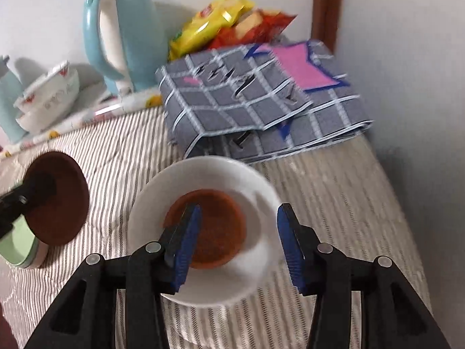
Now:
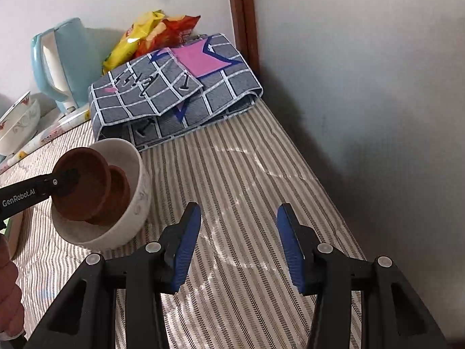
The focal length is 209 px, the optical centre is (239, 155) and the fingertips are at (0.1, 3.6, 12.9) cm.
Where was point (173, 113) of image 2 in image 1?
[276, 128]
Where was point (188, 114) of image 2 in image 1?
[294, 132]
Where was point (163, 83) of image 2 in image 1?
[262, 87]
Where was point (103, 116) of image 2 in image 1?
[200, 120]
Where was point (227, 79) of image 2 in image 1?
[339, 102]
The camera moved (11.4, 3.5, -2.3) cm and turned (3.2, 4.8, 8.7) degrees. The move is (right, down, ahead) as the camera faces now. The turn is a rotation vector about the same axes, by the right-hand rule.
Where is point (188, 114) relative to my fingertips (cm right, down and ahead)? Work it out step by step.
Match in image 1: (294, 132)
Lens distortion: small
Corrected for the turn = (294, 132) rotated by (-3.2, -4.8, -8.7) degrees = (272, 137)
Parallax in x = 272 - 188 = 84 px
Pixels from centre = 272 - 239 = 33 px
Depth = (focal length × move right - pixels from centre × move ahead) / parallax = (209 × 11.4 - 33 × (-2.3)) / 84 = (2382.6 - (-75.9)) / 84 = 2458.5 / 84 = 29.3 cm
Right of the camera ≈ -7.3 cm
Down from the camera ≈ -5.9 cm
Offset = (right, down, depth) - fingertips = (-7.3, -5.9, 29.3) - (0.1, 3.6, 12.9) = (-7.4, -9.5, 16.4) cm
Between the fingers? no
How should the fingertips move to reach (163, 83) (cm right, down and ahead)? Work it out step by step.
Match in image 1: (262, 87)
Lens distortion: too large to triangulate
Estimated depth ≈ 29.6 cm
Right of the camera ≈ -11.8 cm
Down from the camera ≈ -11.2 cm
Offset = (right, down, depth) - fingertips = (-11.8, -11.2, 29.6) - (0.1, 3.6, 12.9) = (-11.9, -14.8, 16.7) cm
Between the fingers? no
